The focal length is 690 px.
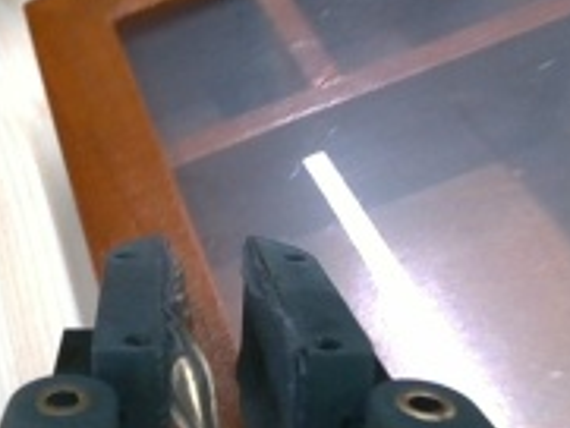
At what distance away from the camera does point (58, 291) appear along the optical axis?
0.207m

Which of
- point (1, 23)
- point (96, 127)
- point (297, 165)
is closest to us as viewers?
point (96, 127)

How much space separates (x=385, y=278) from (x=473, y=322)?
0.023m

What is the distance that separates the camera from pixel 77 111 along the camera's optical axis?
0.173 metres

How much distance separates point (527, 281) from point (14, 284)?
14.8 cm

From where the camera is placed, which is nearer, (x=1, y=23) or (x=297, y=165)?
(x=297, y=165)

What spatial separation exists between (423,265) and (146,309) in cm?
11.4

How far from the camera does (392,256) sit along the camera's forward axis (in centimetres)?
18.7

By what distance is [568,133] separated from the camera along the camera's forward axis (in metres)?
0.205

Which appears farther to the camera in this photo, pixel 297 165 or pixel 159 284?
pixel 297 165

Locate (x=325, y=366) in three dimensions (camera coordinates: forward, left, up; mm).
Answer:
(79, -4, -17)

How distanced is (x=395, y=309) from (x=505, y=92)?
0.240 ft

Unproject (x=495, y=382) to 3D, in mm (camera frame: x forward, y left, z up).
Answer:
(171, -48, -40)

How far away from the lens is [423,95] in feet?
0.683

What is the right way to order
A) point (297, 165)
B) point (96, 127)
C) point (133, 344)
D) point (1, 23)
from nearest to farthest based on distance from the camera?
point (133, 344) → point (96, 127) → point (297, 165) → point (1, 23)

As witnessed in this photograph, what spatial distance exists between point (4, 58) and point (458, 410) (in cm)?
25.1

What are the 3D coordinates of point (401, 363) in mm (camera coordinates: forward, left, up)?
(172, -27, -36)

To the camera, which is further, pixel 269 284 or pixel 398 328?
pixel 398 328

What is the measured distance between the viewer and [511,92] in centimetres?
21.0

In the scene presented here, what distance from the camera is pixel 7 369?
19.3 centimetres

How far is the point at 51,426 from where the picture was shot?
63 mm

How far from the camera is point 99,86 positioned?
0.178m
